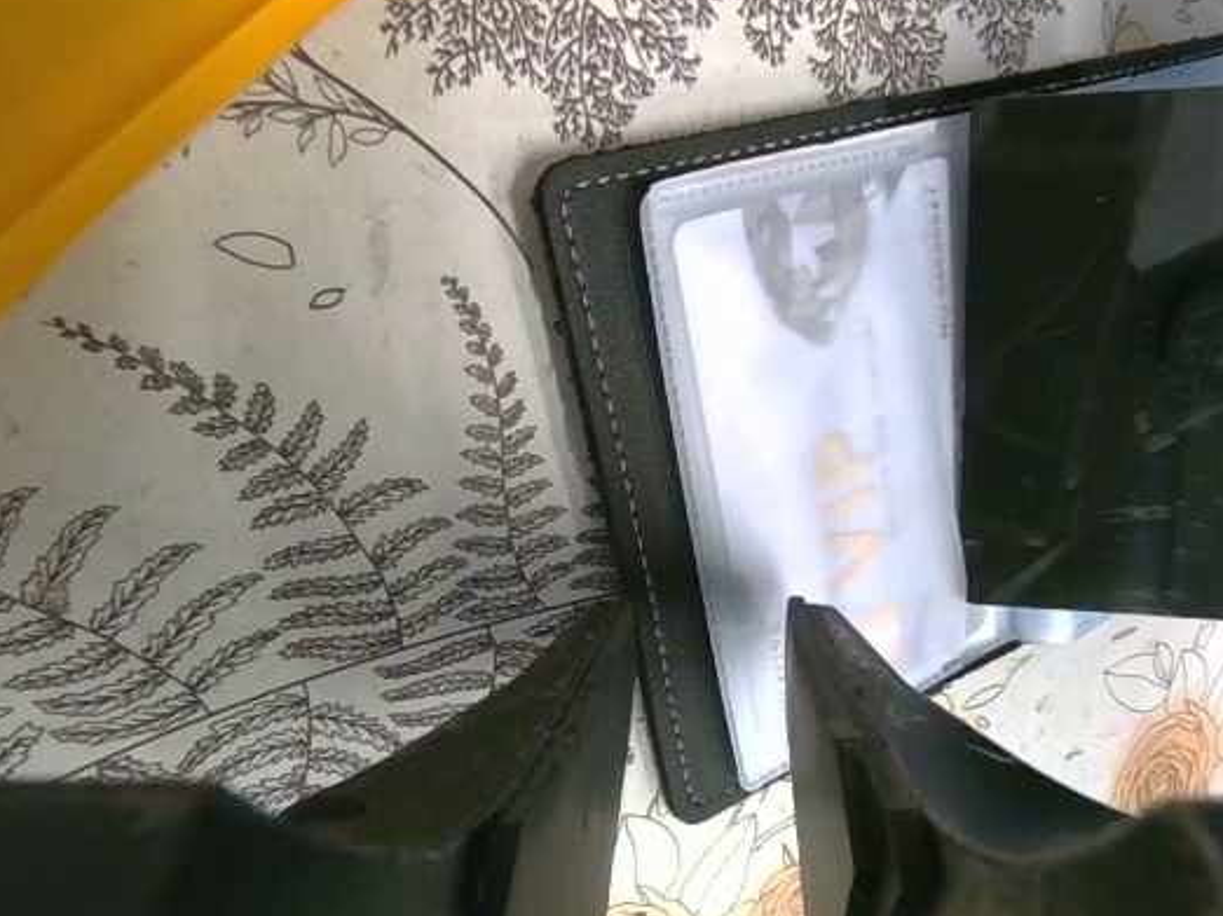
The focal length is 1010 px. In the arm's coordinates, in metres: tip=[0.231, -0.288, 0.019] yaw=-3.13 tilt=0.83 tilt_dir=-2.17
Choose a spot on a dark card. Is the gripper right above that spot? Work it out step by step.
Dark card: at (1135, 350)
Spot straight below the gripper: (701, 621)
Offset right in the picture ≈ 0.066 m
Offset up in the picture ≈ 0.039 m
Picture right, in the arm's axes = (cos(yaw), sin(yaw)) = (cos(-3.13), sin(-3.13)) = (-1.000, -0.012)
Picture up, in the arm's axes = (-sin(yaw), cos(yaw)) = (0.012, -1.000)
Move = offset right · picture right + offset up · picture up = 0.066 · (-1.000, -0.012) + 0.039 · (0.012, -1.000) = (-0.066, -0.040) m
New position = tip + move = (0.231, -0.288) + (-0.066, -0.040) = (0.165, -0.328) m
Distance to move = √((-0.066)² + (-0.040)²) = 0.077 m
Lined up (within 0.02 m)? 0.077 ≥ 0.02, so no
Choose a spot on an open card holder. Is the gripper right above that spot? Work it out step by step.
Open card holder: at (600, 397)
Spot straight below the gripper: (701, 621)
Offset right in the picture ≈ -0.015 m
Offset up in the picture ≈ 0.034 m
Picture right, in the arm's axes = (cos(yaw), sin(yaw)) = (cos(-3.13), sin(-3.13)) = (-1.000, -0.012)
Picture up, in the arm's axes = (-sin(yaw), cos(yaw)) = (0.012, -1.000)
Move = offset right · picture right + offset up · picture up = -0.015 · (-1.000, -0.012) + 0.034 · (0.012, -1.000) = (0.015, -0.034) m
New position = tip + move = (0.231, -0.288) + (0.015, -0.034) = (0.246, -0.322) m
Distance to move = √(0.015² + (-0.034)²) = 0.037 m
Lined up (within 0.02 m)? 0.037 ≥ 0.02, so no
